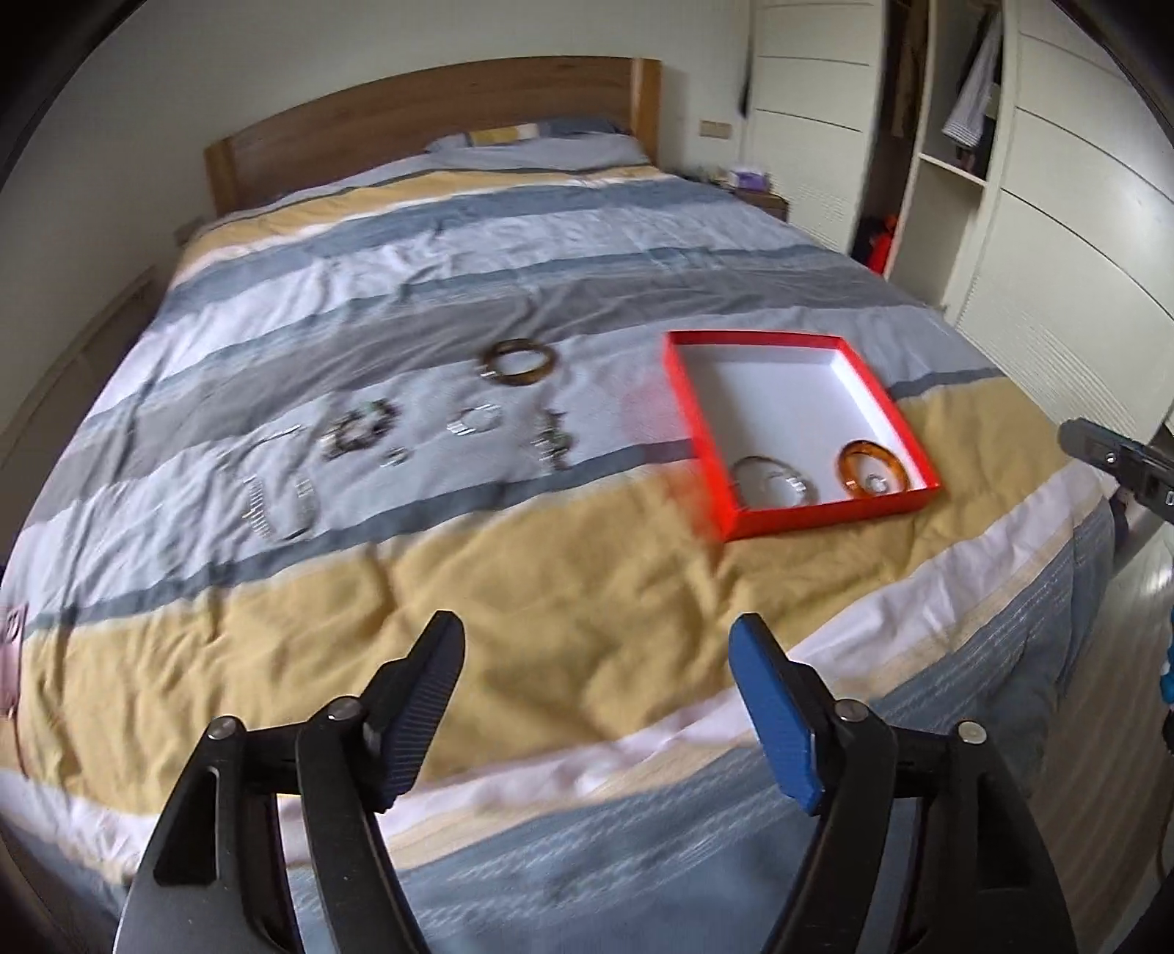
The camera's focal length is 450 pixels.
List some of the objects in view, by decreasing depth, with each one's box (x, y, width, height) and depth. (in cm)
1. purple tissue box: [735, 170, 35, 22], 153.3 cm
2. wooden nightstand: [732, 189, 57, 33], 152.4 cm
3. pillow: [426, 117, 196, 36], 127.1 cm
4. brown bangle: [480, 338, 77, 48], 44.1 cm
5. red box: [665, 330, 276, 211], 40.6 cm
6. silver ring: [447, 403, 56, 33], 37.2 cm
7. brown bangle: [837, 440, 74, 58], 34.7 cm
8. silver ring: [730, 455, 87, 52], 33.9 cm
9. silver bracelet: [242, 475, 76, 67], 30.6 cm

